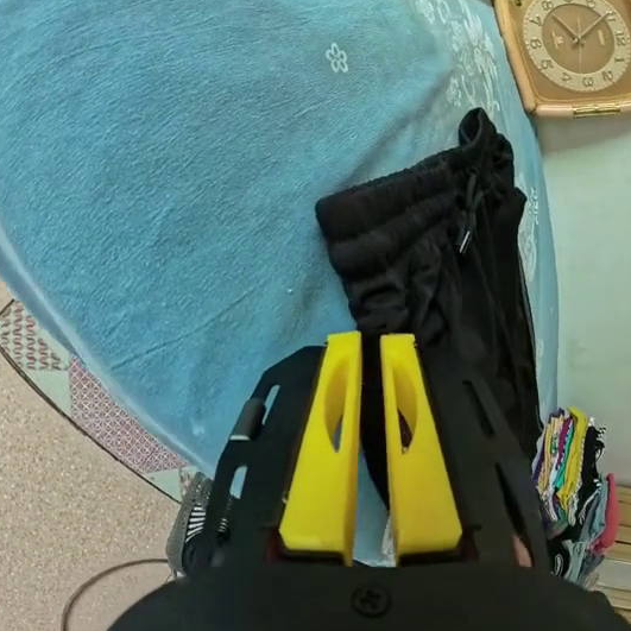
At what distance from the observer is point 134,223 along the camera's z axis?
131 mm

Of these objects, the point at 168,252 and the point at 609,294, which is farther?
the point at 609,294

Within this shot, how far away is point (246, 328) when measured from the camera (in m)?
0.169

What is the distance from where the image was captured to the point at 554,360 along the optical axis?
105.7 centimetres

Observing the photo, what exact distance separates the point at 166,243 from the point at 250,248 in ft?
0.140

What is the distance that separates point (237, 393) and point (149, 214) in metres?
0.097

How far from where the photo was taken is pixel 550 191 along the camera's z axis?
0.848 m

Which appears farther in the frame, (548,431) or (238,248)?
(548,431)

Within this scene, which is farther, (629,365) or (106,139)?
(629,365)

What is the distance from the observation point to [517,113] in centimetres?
60.8

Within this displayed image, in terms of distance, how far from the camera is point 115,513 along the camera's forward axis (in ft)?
2.004

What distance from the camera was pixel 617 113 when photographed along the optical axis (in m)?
0.533

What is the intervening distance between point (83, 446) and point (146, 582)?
40.2 cm

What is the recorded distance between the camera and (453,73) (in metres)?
0.360

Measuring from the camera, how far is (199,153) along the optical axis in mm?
146

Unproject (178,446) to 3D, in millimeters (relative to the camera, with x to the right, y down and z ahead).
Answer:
(-78, 70, 170)

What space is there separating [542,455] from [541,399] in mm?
327

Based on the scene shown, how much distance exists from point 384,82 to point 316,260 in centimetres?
18.2

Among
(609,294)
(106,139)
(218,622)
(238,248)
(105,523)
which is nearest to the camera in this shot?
(218,622)

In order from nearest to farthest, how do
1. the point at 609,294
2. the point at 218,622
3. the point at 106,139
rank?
the point at 218,622, the point at 106,139, the point at 609,294

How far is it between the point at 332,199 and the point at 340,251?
33mm

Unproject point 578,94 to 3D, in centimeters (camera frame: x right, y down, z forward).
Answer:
(63.6, -60.1, 57.7)

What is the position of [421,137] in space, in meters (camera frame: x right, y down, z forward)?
(0.098, -0.179, 0.295)
